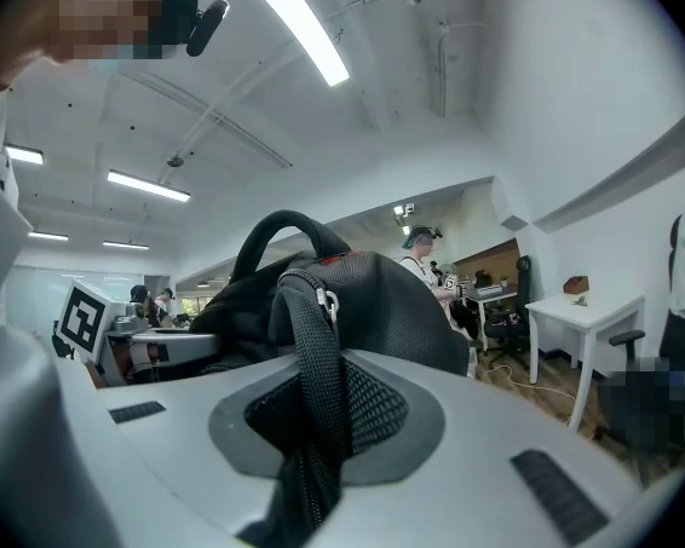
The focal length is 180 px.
Depth estimate for point (491,238), please.
[A] 1.44 metres
[B] 4.69 metres
[C] 2.60 metres
[D] 8.47 metres
Answer: [C]
Let me know the depth of point (357,121).
[A] 2.12 metres
[B] 3.65 metres
Answer: [A]
What's the distance to point (426,151) from the camera position?
[A] 1.94 metres
[B] 0.91 metres
Answer: [A]
Between point (236,200) and point (318,155), which is at greater depth?
[A] point (236,200)
[B] point (318,155)
Answer: [A]
At what distance from the camera does point (332,149) appear?
[A] 1.28 metres
[B] 2.44 metres
[C] 0.68 metres
[D] 0.36 metres
Answer: [B]
